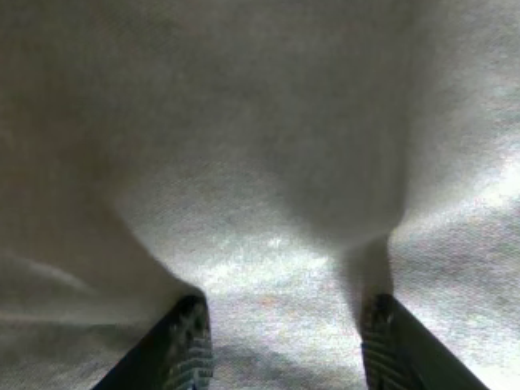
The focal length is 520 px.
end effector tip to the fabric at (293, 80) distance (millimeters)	46
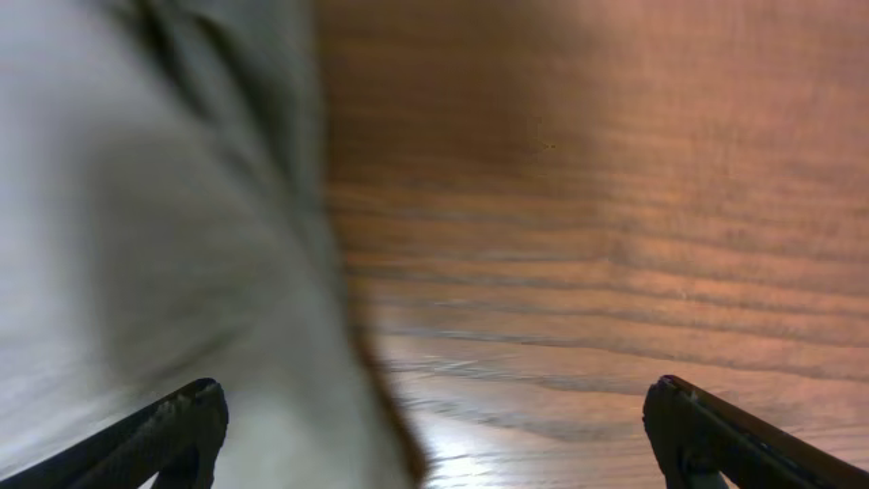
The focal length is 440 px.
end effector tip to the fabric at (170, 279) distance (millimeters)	96
